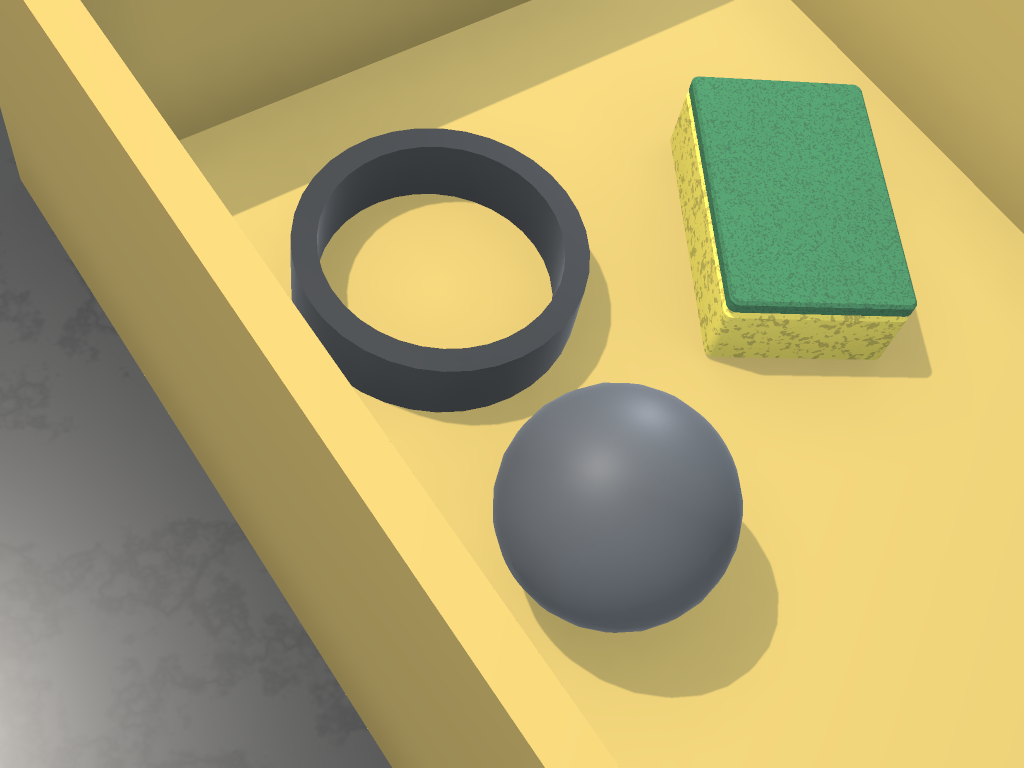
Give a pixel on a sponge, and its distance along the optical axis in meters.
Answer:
(788, 221), 0.413 meters

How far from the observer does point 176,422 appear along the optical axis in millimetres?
384

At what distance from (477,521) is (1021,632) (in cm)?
16.4

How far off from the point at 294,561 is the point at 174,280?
3.07 inches

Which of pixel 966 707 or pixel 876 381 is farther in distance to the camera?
pixel 876 381

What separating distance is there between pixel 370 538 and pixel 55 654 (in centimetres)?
13.5

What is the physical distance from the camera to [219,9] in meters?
0.401

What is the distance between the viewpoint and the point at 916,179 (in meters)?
0.475

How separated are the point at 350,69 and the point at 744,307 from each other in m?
0.167

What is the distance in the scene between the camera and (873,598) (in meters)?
0.387

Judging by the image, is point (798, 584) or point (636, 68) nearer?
point (798, 584)

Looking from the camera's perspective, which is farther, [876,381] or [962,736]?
[876,381]

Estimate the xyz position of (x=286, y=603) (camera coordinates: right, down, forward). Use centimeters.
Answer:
(-6.2, 6.1, 36.4)

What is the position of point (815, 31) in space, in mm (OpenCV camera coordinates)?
(117, -136, 507)

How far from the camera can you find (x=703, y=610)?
377mm

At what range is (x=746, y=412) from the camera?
0.414 metres

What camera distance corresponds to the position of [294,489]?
29.6cm

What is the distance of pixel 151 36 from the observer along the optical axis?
393 millimetres
